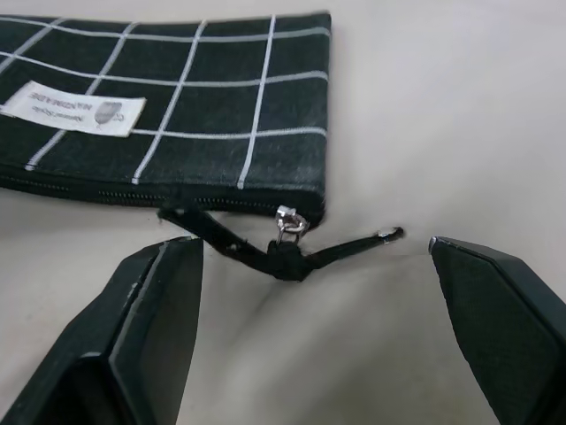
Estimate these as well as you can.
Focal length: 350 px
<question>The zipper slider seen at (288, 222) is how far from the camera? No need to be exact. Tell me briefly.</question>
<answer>Close to 123 mm.</answer>
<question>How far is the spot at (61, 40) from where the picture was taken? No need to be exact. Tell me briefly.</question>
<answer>Close to 182 mm.</answer>
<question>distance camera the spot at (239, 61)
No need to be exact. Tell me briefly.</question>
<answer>Approximately 168 mm.</answer>
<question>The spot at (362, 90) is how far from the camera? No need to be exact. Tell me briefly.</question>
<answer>About 167 mm.</answer>
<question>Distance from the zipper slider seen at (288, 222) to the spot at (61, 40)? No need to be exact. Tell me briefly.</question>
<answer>roughly 162 mm</answer>
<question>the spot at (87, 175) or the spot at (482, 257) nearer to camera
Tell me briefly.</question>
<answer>The spot at (482, 257) is in front.</answer>
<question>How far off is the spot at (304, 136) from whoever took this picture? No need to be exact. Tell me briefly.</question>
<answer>137 mm, roughly.</answer>
